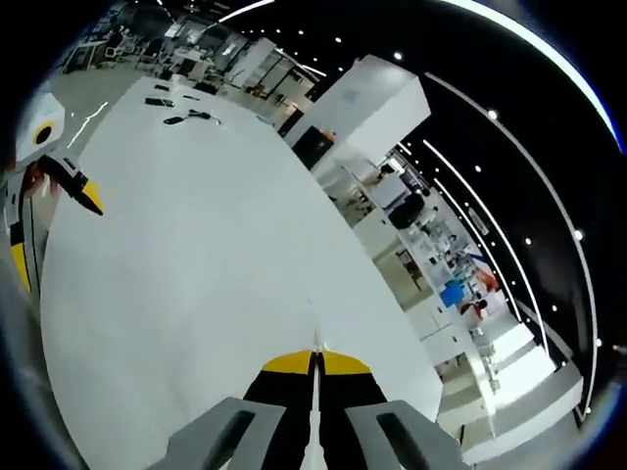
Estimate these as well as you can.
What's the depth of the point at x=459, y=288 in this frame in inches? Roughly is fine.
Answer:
73 in
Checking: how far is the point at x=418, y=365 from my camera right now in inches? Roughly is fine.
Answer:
29 in
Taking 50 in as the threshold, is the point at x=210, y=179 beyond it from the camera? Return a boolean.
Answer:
false
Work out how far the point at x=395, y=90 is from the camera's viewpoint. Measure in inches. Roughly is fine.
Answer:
71 in
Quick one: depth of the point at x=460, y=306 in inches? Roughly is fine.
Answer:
115 in
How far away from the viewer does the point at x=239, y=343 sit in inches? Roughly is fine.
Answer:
13 in
